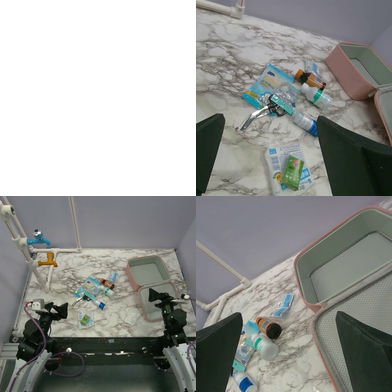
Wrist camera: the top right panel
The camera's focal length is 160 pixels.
how far sideways is the green box at (291, 171) from the tool tip -> Right: 0.039 meters.
How far ahead of the fingertips, along the approach axis, is the green box at (291, 171)? -> 0.013 meters.
